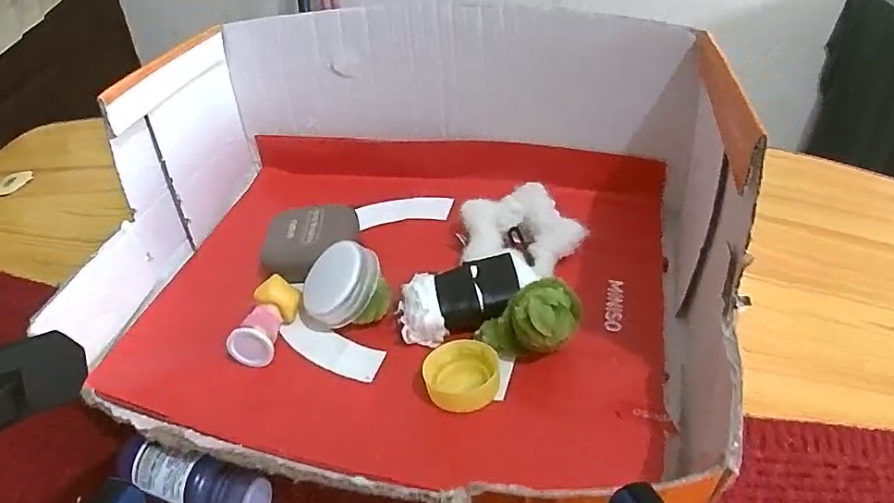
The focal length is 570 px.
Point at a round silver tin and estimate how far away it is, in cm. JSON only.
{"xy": [339, 284], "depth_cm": 24.8}
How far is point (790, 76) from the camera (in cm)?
93.3
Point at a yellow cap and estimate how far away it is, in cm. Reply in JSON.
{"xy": [464, 376], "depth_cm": 22.6}
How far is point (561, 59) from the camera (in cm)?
26.0
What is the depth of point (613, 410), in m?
0.20
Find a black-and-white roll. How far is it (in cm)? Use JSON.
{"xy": [471, 293], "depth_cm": 23.8}
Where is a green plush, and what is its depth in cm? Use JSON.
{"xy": [543, 314], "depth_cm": 20.9}
